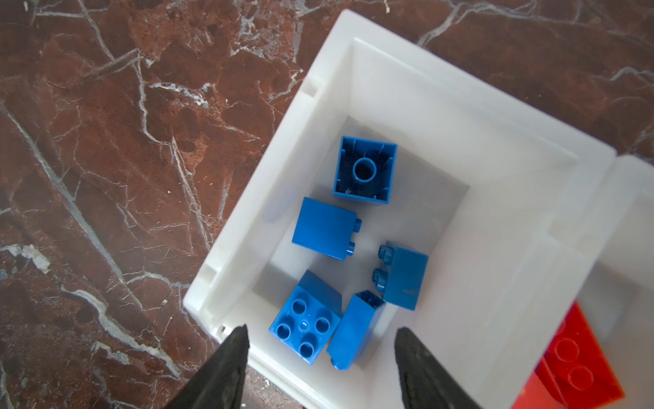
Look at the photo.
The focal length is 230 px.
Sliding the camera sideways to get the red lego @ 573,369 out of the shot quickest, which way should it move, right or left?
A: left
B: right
A
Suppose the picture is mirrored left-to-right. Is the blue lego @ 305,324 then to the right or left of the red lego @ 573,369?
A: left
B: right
B
